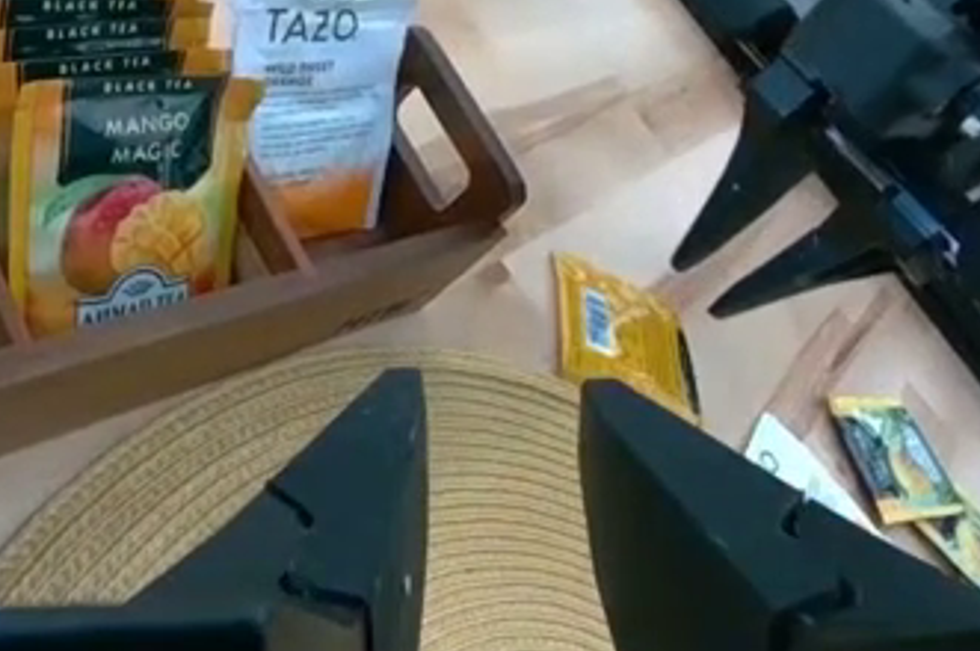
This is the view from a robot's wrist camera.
**Question:** am i left of the yellow tea sachet located at (128, 140)
Answer yes or no.
**Answer:** No.

**Question:** Estimate how much forward motion is left before the fingertips draw even with the yellow tea sachet located at (128, 140). In cm, please. Round it.
**Answer:** 12 centimeters.

